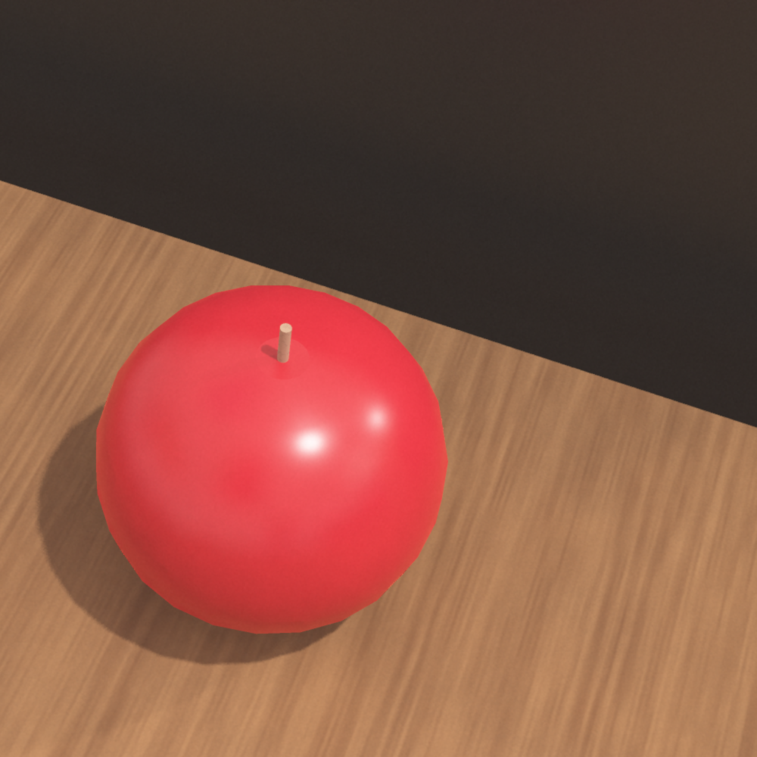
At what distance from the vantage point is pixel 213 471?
13.34 inches

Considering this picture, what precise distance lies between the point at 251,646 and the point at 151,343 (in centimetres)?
7.9

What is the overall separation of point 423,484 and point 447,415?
82 millimetres

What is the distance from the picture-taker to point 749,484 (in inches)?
17.14

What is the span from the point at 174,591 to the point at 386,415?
0.200 feet

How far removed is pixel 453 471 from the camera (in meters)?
0.427

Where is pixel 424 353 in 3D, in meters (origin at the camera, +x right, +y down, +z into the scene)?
(0.013, -0.007, 0.451)

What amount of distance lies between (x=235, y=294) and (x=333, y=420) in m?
0.043

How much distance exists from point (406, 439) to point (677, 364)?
168 mm

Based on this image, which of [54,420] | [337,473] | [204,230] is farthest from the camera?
[204,230]

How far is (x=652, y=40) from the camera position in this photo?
0.411m

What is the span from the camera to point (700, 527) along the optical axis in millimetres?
425

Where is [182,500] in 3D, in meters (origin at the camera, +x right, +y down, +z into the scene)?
(-0.041, 0.026, 0.341)

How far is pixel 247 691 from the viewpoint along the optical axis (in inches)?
15.01

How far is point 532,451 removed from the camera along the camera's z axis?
434 mm

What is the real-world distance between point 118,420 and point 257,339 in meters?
0.036

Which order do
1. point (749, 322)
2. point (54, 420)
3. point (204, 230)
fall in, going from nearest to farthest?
point (54, 420) < point (749, 322) < point (204, 230)

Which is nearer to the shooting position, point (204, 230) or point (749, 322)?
point (749, 322)

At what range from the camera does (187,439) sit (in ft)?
1.119

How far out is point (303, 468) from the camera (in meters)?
0.339

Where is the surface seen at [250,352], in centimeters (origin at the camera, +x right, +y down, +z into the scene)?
(-2.8, -0.6, 34.8)

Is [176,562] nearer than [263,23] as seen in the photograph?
Yes
